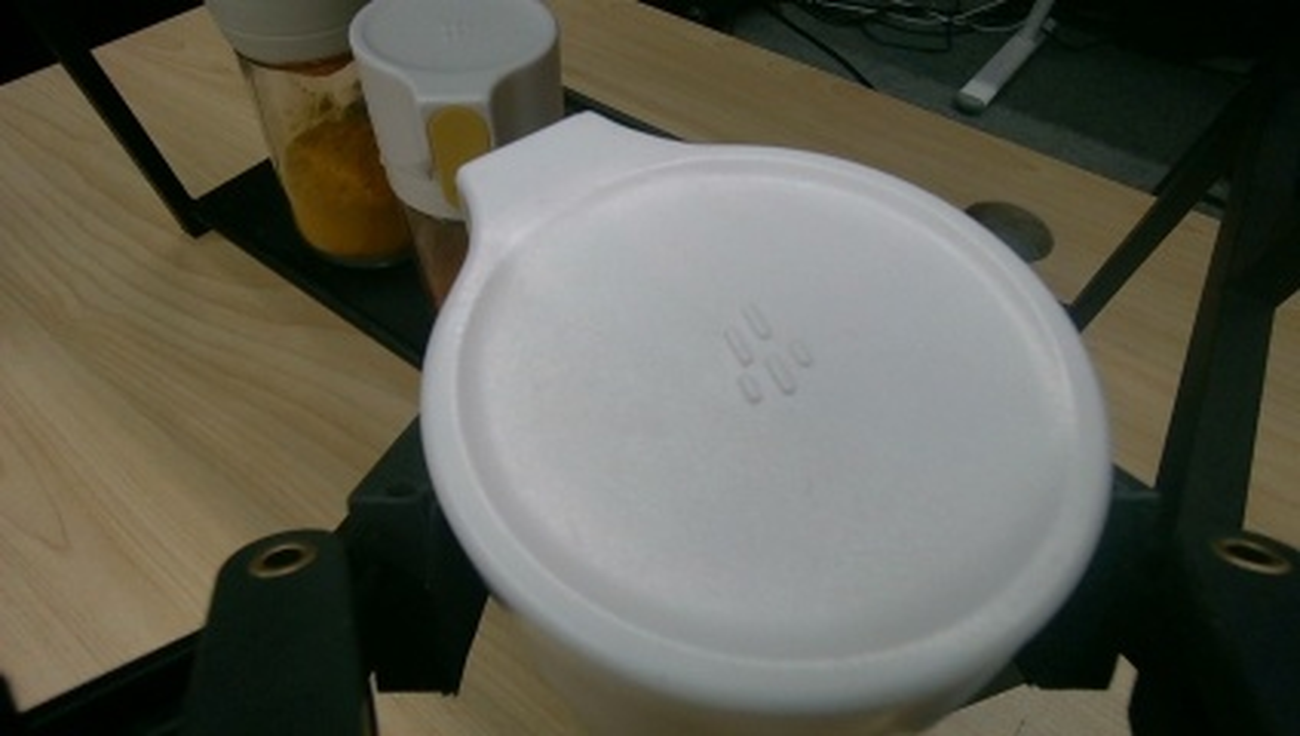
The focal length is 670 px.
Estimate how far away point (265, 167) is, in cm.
35.0
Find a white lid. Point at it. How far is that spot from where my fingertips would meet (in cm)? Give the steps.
Where the fingertips would meet: at (701, 406), depth ≈ 11.2 cm
White lid: at (458, 56), depth ≈ 18.3 cm
Forward = object depth - fingertip depth = 18.3 - 11.2 = 7.1 cm
Right of the fingertips ≈ -6.1 cm
Down from the fingertips ≈ -9.2 cm
Straight-line distance = √(forward² + right² + down²) = √(7.1² + (-6.1)² + (-9.2)²) = 13.1 cm
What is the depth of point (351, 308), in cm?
29.2
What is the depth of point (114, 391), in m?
0.282
